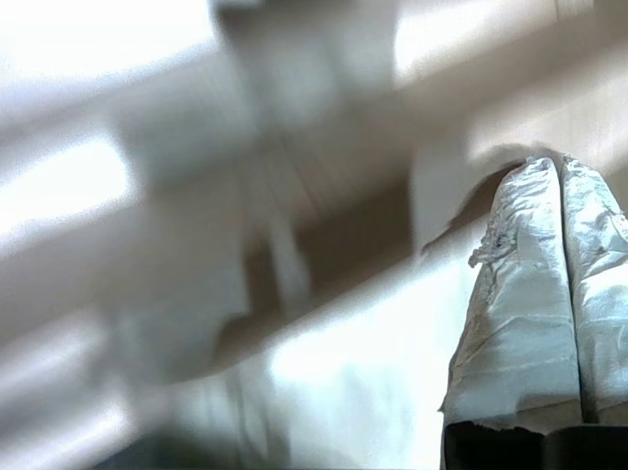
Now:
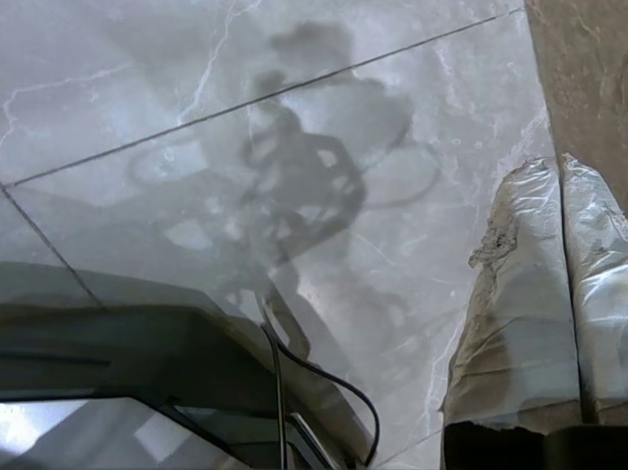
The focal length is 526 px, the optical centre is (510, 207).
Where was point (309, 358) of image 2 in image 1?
[286, 464]
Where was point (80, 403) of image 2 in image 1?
out of view
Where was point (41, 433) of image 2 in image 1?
out of view
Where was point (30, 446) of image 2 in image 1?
out of view
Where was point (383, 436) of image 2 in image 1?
out of view
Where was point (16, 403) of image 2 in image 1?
out of view
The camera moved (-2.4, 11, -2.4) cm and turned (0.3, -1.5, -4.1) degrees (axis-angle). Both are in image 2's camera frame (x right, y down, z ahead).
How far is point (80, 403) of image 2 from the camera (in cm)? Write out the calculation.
In image 1: out of view, so can't triangulate
Depth by eye ≈ 36.4 cm
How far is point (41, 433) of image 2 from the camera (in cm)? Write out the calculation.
In image 1: out of view, so can't triangulate
Depth by eye ≈ 35.1 cm
